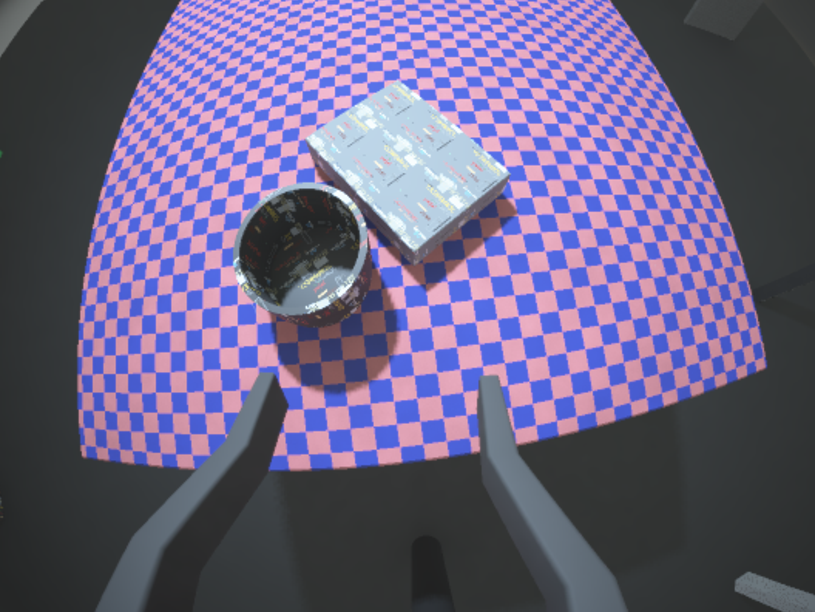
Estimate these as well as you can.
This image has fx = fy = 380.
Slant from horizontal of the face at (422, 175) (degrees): 0
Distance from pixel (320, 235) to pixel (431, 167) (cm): 10.8
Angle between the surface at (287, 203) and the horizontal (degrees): 89
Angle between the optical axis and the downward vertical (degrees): 13
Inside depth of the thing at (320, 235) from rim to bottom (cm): 6.0
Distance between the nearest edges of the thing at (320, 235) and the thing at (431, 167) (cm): 1.5
